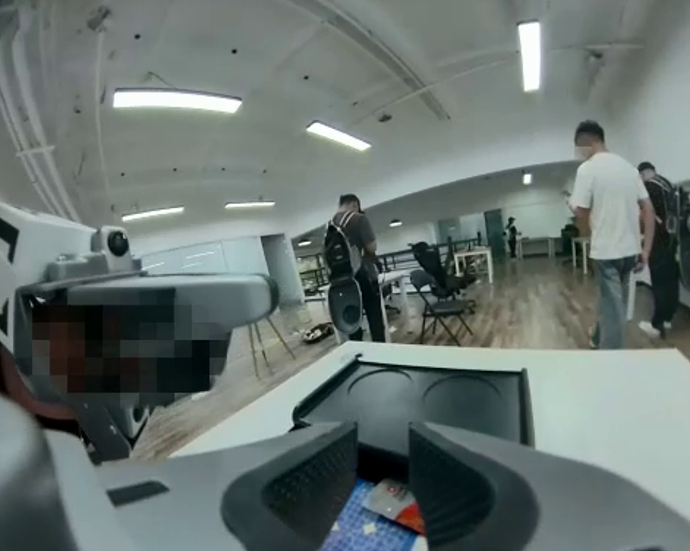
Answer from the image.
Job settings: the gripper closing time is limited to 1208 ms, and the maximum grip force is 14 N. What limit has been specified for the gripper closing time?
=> 1208 ms
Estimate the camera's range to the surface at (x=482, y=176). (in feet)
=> 11.2 feet.
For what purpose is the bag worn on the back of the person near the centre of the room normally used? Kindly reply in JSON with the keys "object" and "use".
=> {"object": "backpack", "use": "carrying personal belongings on the back"}
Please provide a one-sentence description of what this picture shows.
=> A wide-angle view past a pair of dark gripper jaws shows a pale tabletop in a large room with a wooden floor, where several people are standing among tables and chairs.
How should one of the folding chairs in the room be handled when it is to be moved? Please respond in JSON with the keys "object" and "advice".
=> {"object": "folding chair", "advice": "Grip it by its frame, fold it before carrying, and keep fingers clear of the hinges."}
